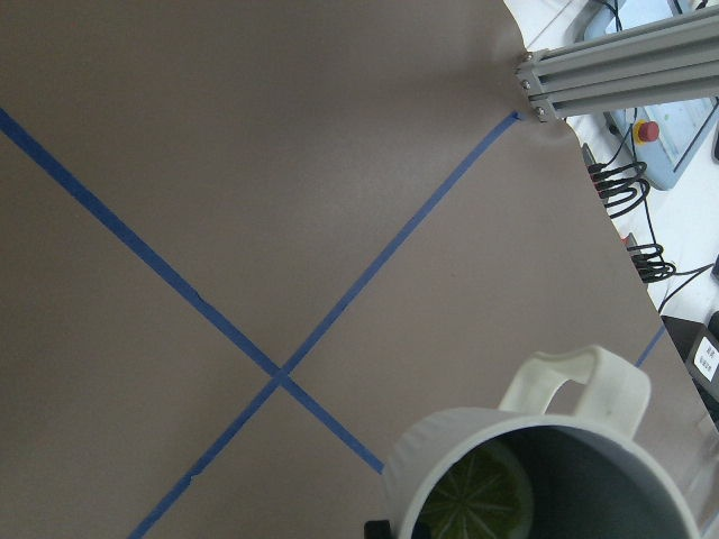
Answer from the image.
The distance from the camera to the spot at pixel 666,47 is 40.2 centimetres.
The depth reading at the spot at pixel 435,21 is 47.2 centimetres.
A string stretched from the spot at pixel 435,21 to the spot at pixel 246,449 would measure 41.0 centimetres.
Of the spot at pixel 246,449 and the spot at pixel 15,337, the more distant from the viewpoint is the spot at pixel 246,449.
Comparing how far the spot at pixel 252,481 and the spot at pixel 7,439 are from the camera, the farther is the spot at pixel 252,481.
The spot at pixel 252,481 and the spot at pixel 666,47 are 48.2 centimetres apart.
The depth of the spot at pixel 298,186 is 42.9 centimetres.
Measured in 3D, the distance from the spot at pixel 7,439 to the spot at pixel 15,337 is 7.0 centimetres.
